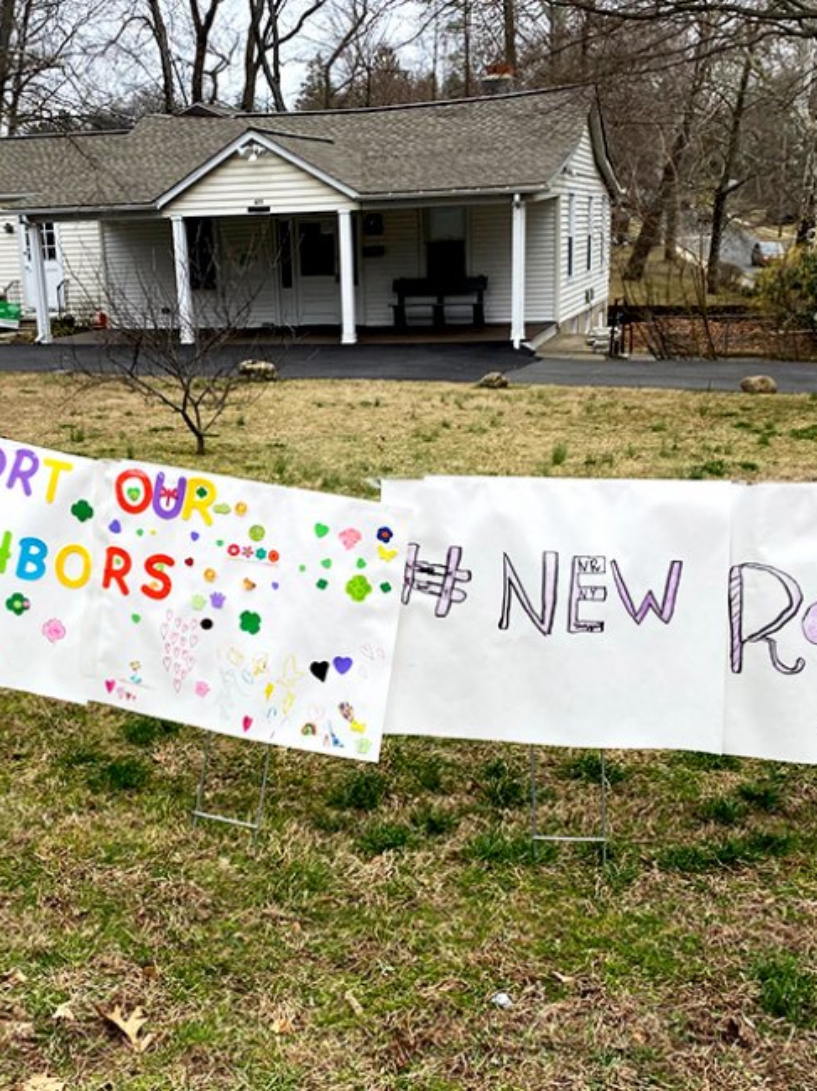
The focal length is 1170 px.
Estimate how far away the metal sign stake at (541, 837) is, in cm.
376.8
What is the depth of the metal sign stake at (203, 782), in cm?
394.5
